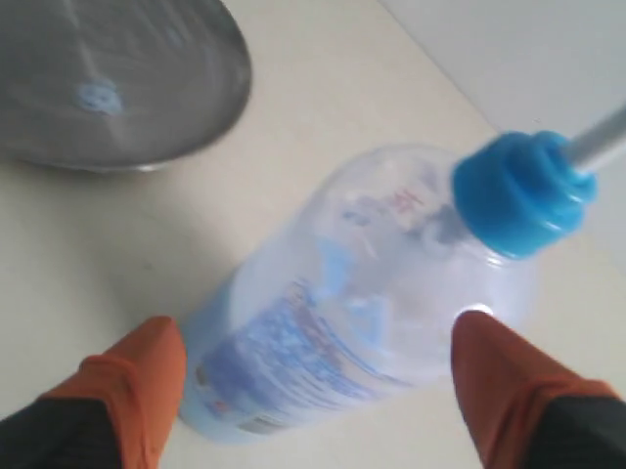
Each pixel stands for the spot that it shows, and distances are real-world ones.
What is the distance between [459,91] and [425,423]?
41.4 cm

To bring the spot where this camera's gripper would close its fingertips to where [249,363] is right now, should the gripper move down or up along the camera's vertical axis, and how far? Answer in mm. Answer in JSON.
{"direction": "down", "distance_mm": 24}

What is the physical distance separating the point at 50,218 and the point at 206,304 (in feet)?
0.365

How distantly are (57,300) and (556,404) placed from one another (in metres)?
0.251

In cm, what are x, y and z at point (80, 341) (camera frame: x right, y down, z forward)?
(-12.0, 6.6, 25.4)

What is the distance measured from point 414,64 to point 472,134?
109mm

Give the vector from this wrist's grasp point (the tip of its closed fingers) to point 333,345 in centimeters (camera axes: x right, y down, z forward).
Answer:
(0.5, 0.7, 3.2)

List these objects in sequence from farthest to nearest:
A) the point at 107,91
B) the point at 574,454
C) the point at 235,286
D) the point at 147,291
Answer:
the point at 107,91
the point at 147,291
the point at 235,286
the point at 574,454

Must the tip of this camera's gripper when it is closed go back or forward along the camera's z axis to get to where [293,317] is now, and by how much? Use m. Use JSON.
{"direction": "forward", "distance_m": 0.041}

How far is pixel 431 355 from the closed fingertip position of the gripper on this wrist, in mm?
48

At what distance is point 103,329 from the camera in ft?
0.862

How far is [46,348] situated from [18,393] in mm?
24

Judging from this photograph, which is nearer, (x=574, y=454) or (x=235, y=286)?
(x=574, y=454)

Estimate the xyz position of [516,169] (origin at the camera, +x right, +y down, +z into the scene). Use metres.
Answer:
(0.054, -0.012, 0.127)

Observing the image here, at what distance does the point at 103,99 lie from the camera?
0.336m

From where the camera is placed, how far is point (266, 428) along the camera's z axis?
0.221 meters

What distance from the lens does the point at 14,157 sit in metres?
0.284

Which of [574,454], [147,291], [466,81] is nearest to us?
[574,454]

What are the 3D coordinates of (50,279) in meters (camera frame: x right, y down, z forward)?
(-0.140, 0.034, 0.262)

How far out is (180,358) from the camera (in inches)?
4.76

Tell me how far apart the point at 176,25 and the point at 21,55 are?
0.127 metres

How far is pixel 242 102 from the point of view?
385mm

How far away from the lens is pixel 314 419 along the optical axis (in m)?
0.201

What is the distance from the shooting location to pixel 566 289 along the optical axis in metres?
0.510

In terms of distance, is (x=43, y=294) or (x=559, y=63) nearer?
(x=43, y=294)

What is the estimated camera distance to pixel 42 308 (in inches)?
9.96

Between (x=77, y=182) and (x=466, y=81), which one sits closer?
(x=77, y=182)
